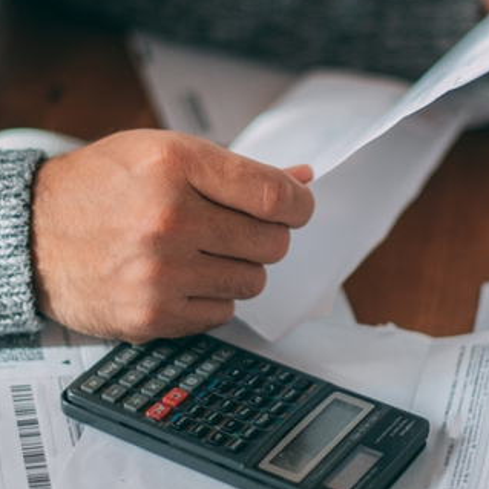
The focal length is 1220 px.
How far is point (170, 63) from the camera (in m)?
0.760
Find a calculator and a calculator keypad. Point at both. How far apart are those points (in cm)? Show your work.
Calculator: pixel (250, 422), depth: about 49.7 cm
Calculator keypad: pixel (200, 391), depth: about 51.0 cm
Gap across the image: about 2.4 cm
Depth gap = 51.0 - 49.7 = 1.3 cm
Straight-line distance = sqrt(gap across the image^2 + depth gap^2) = sqrt(2.4^2 + 1.3^2) = 2.7 cm
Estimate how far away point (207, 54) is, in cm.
77.3
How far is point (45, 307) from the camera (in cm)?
53.5
